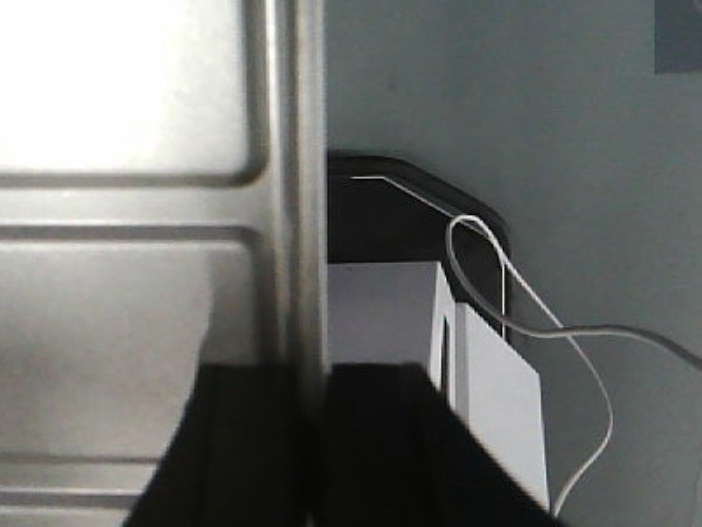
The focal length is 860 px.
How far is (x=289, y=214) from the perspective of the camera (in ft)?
0.396

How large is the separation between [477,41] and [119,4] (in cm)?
82.3

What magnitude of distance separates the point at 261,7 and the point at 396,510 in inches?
2.59

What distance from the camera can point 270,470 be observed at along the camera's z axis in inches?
3.73

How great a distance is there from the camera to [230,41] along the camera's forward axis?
114mm

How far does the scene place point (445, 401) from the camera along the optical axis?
0.110 m

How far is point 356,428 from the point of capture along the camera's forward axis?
4.08 inches

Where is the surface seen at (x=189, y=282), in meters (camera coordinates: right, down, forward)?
(-0.024, 0.003, 0.128)

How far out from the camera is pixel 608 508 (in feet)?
5.179

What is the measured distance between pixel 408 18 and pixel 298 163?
84.4 cm

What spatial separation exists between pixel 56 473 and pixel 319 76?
7.8 centimetres

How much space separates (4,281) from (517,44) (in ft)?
2.731

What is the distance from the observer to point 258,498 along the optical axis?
0.090 metres

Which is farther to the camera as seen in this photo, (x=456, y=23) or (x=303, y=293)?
(x=456, y=23)

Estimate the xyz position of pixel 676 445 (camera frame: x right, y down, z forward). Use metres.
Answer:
(0.471, 0.262, 1.318)

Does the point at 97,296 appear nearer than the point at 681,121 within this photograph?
Yes

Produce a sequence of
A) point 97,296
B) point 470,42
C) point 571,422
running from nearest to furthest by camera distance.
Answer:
point 97,296 → point 470,42 → point 571,422

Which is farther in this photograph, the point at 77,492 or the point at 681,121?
the point at 681,121

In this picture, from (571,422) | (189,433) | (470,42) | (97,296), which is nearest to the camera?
(189,433)

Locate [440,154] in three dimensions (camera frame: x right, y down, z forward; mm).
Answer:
(96, -117, 919)

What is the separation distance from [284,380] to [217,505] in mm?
27

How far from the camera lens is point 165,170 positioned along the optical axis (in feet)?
0.402

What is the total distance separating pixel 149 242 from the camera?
0.416 ft
